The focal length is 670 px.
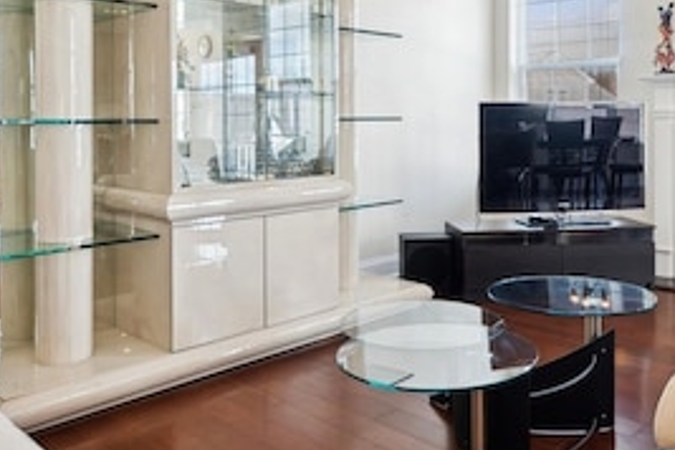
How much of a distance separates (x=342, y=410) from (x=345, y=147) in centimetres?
142

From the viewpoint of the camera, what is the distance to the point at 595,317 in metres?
2.60

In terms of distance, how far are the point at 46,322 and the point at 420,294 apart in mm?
1892

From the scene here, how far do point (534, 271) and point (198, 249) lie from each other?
2.10 m

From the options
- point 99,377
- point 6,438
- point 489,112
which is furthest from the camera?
point 489,112

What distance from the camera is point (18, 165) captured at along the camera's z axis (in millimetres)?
2893

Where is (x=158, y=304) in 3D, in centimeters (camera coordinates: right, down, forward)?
(-74, 31, 297)

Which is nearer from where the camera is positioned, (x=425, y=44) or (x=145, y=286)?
(x=145, y=286)

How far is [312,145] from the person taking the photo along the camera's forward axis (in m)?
3.49

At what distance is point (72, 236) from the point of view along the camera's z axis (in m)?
2.72

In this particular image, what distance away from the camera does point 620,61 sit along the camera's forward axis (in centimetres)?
438

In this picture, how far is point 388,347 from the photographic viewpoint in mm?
2344

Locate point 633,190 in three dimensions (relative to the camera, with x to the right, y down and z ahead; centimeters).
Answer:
(185, -23, 411)

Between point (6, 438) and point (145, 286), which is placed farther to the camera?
point (145, 286)

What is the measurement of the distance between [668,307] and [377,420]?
2215 mm

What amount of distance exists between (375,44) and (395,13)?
0.26 metres

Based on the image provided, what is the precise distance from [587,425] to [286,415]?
3.52ft

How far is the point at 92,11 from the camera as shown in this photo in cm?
269

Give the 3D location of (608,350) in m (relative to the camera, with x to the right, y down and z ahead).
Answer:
(0.94, 0.42, 2.36)

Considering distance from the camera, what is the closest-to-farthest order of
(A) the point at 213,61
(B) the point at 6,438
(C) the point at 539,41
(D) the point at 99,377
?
(B) the point at 6,438 < (D) the point at 99,377 < (A) the point at 213,61 < (C) the point at 539,41

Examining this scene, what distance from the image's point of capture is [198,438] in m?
2.47

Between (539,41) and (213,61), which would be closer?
(213,61)

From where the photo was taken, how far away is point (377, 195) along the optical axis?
4466mm
